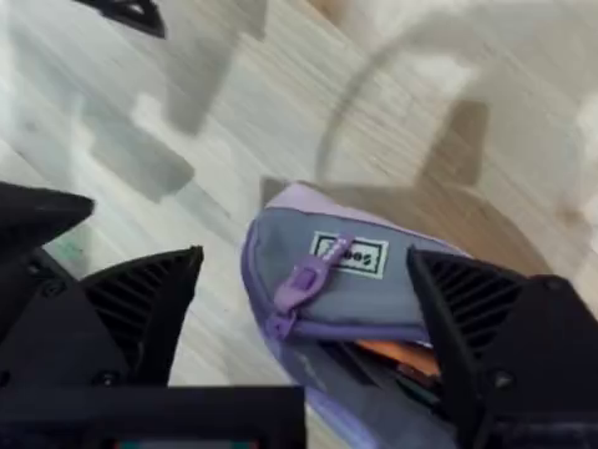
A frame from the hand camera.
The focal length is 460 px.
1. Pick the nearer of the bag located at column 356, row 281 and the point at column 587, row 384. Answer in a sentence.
Of the bag located at column 356, row 281 and the point at column 587, row 384, nearest the camera position is the point at column 587, row 384.
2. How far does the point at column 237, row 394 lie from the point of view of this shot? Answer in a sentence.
Relative to the camera, the point at column 237, row 394 sits at a depth of 10 cm.
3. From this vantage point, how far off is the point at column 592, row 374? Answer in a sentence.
The depth of the point at column 592, row 374 is 11 cm.
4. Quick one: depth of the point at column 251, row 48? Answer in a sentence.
Relative to the camera, the point at column 251, row 48 sits at a depth of 27 cm.
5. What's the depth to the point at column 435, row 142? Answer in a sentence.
The camera sees the point at column 435, row 142 at a depth of 25 cm.
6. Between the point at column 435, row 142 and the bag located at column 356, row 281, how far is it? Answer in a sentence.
Between the bag located at column 356, row 281 and the point at column 435, row 142, the distance is 9 cm.
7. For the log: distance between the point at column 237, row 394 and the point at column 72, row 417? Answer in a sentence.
The real-world distance between the point at column 237, row 394 and the point at column 72, row 417 is approximately 4 cm.
